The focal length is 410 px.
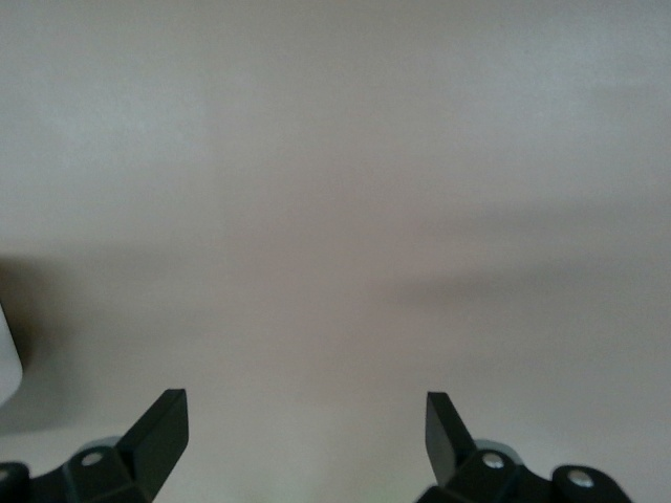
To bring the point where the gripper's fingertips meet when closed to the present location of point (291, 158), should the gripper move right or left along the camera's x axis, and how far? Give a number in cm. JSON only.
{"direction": "left", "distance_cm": 4.6}

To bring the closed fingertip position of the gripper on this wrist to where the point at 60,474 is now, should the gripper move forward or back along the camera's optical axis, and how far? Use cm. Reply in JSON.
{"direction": "back", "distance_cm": 6.1}

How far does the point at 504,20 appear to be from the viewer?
46.2cm

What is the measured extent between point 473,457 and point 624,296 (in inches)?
22.29

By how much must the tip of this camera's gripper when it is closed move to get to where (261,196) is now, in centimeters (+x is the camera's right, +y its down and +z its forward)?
(-8.5, -13.1, 34.3)

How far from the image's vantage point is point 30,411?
1.898 ft

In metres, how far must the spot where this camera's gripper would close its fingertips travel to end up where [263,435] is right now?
0.49

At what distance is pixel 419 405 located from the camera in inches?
23.10

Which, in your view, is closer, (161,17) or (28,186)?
(161,17)

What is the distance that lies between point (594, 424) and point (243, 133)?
64.9 cm

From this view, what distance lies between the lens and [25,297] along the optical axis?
1.754 feet

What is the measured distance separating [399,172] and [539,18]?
234mm

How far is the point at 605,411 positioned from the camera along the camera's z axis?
59.5 cm

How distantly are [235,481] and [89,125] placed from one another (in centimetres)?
53.9

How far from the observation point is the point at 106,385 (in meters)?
0.57

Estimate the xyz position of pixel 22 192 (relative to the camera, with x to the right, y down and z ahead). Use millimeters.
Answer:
(-393, -76, 500)

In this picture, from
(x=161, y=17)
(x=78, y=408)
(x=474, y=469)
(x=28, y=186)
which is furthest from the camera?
(x=78, y=408)

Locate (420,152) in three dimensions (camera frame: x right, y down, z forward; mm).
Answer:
(101, -124, 498)

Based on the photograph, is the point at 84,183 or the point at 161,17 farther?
the point at 84,183

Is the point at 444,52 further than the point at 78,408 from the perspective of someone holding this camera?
No

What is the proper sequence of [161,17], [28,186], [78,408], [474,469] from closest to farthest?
[474,469], [161,17], [28,186], [78,408]

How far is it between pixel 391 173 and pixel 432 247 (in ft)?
0.36

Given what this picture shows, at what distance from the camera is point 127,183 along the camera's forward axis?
500 millimetres

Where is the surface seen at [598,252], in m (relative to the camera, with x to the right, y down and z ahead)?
(0.345, -0.001, 0.534)

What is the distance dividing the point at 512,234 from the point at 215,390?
46.0cm

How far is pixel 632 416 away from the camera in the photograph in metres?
0.60

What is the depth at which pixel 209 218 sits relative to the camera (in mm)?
513
